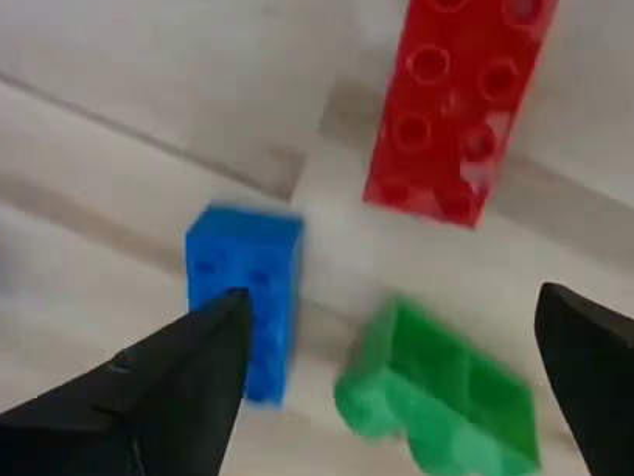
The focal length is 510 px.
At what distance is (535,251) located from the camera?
0.153m

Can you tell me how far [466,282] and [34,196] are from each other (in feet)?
0.493

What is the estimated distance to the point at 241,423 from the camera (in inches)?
8.57

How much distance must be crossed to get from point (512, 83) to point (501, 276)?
0.070m

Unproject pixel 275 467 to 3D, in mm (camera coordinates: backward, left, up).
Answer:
(-227, 18, -101)

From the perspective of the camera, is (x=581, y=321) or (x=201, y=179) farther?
(x=201, y=179)

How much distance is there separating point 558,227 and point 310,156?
0.079 meters

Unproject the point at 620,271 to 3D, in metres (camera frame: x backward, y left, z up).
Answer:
(-0.150, -0.095, -0.011)

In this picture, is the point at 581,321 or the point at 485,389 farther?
the point at 485,389

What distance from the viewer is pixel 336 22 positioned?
13.4cm

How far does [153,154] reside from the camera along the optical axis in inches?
6.47

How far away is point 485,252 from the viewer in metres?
0.157

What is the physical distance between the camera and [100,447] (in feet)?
0.177

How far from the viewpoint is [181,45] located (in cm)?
14.6

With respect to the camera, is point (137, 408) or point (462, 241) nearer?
point (137, 408)

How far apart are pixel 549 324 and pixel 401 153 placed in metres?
0.052

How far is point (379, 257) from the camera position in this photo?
0.543 feet
